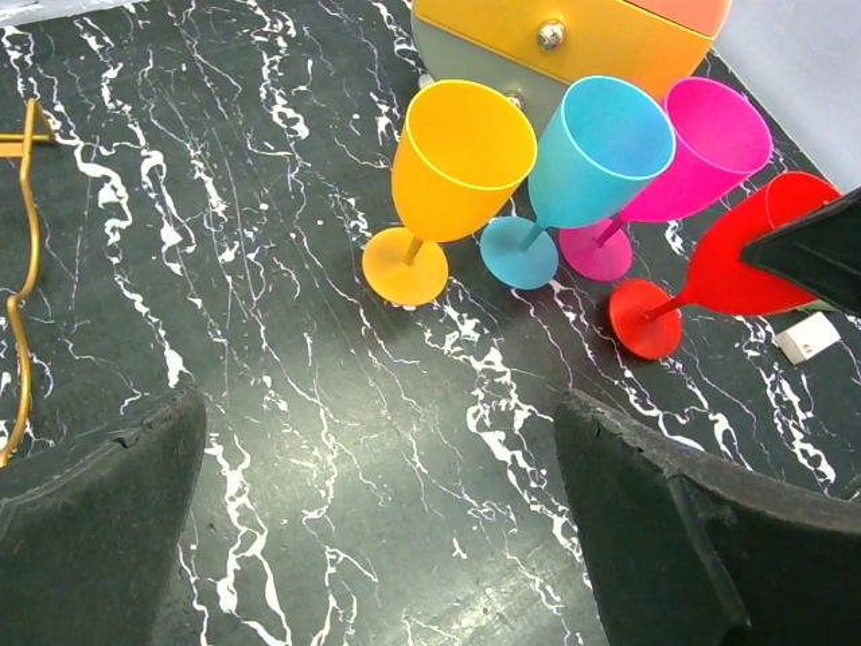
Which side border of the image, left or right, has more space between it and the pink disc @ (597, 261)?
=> Left.
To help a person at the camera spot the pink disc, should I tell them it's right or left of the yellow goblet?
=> Right.
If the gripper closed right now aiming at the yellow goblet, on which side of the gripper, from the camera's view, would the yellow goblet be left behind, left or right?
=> Right.
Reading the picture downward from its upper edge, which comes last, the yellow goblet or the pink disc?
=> The pink disc.
